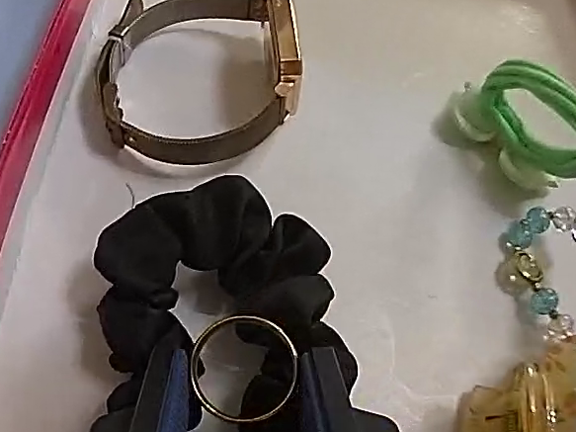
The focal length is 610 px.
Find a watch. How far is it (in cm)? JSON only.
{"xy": [222, 4], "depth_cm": 18.1}
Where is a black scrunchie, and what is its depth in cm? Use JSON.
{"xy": [217, 226], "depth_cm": 13.9}
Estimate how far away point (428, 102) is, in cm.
19.6
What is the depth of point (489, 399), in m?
0.14
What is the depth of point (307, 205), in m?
0.17
